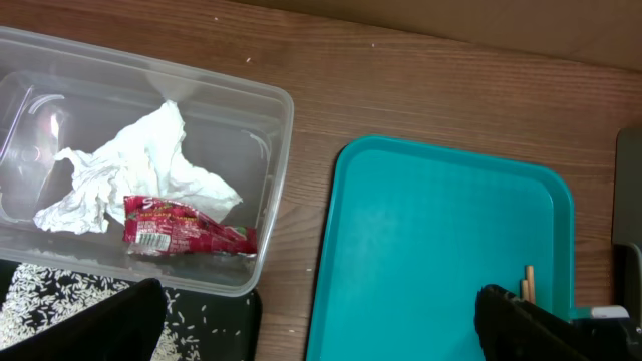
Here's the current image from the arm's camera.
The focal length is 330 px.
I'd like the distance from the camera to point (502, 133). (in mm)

428 mm

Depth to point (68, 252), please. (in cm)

33.0 cm

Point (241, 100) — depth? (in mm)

330 mm

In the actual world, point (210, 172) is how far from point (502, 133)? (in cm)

37.0 cm

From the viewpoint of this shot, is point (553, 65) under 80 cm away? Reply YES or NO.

YES

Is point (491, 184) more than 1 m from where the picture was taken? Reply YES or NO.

NO

